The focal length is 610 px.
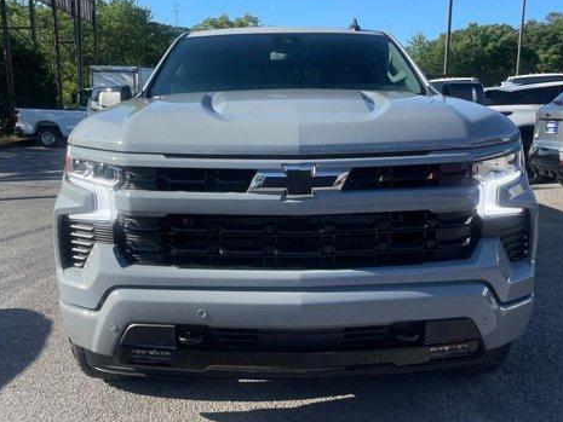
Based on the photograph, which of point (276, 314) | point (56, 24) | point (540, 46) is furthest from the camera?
point (540, 46)

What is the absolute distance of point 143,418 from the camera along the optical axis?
2.91m

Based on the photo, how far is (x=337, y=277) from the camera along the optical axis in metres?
2.42

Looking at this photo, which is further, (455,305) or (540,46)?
(540,46)

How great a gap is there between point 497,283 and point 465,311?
0.62 feet

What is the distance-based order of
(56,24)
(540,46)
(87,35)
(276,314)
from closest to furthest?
1. (276,314)
2. (56,24)
3. (87,35)
4. (540,46)

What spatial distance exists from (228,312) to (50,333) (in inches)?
80.9

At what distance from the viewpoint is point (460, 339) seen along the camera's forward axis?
2528 millimetres

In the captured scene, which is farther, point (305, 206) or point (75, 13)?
point (75, 13)

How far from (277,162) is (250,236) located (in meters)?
0.32

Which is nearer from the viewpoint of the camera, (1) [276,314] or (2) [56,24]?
(1) [276,314]

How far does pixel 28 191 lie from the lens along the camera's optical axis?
1017 cm

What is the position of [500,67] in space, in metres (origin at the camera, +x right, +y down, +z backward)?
(23.85, -15.70, -66.90)

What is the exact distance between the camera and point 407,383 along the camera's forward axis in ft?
10.6

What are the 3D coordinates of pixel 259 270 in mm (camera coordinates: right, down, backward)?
(-88, 238, -2461)

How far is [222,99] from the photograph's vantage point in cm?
311

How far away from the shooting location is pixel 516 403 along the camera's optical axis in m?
3.04

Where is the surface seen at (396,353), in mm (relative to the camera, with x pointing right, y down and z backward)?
(465, 578, -2499)

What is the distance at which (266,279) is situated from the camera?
241 cm

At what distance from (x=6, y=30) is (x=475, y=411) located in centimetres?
2270

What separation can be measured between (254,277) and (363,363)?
56 cm

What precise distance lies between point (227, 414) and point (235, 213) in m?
1.11

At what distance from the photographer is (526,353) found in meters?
3.57
